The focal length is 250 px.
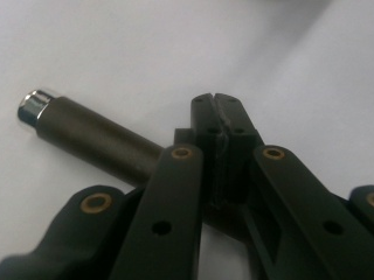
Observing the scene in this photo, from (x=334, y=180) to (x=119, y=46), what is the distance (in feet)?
0.37

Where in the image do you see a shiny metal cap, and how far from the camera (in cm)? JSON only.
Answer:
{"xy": [33, 108], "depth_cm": 10.2}

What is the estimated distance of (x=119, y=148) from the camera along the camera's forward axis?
0.301ft

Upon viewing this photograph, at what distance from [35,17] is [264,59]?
105 millimetres

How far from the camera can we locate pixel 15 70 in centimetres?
11.1

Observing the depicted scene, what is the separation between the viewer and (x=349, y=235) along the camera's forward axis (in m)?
0.05

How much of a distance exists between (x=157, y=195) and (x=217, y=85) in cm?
6.6

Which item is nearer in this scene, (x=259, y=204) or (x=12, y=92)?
(x=259, y=204)

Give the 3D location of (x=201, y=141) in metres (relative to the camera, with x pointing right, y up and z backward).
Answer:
(0.005, -0.001, -0.082)

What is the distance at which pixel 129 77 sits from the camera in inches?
4.41

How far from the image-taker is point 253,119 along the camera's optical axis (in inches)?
4.37

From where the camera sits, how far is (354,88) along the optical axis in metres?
0.12

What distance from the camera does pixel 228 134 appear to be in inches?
3.20

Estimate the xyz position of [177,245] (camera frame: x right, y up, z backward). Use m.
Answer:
(-0.002, -0.021, -0.049)

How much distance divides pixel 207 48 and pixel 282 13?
41 mm

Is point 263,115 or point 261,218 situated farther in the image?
point 263,115

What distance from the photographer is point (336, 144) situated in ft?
0.36

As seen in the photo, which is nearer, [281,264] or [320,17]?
[281,264]
